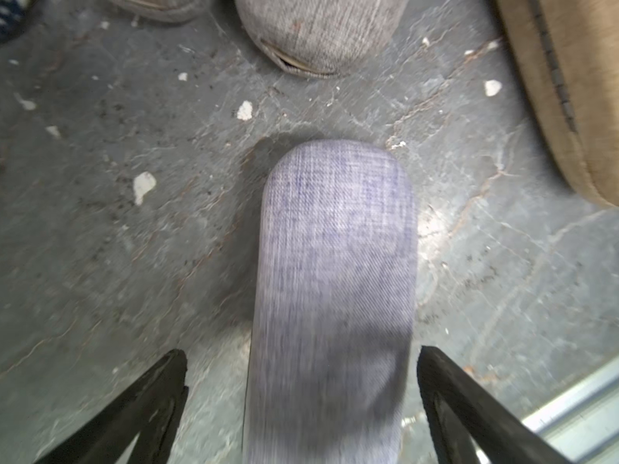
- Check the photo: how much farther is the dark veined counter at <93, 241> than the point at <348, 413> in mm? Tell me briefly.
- Just about 23 mm.
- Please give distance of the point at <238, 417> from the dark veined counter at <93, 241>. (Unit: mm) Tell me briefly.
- Somewhere around 100 mm.
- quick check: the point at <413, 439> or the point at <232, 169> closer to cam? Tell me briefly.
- The point at <232, 169>, it seems.
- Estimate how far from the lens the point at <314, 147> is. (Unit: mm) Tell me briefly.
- 86 mm from the camera.
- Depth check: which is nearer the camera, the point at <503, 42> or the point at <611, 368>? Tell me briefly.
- The closer one is the point at <503, 42>.
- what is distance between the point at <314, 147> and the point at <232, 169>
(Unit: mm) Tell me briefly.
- Just about 43 mm.
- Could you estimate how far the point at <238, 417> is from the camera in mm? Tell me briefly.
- About 127 mm from the camera.
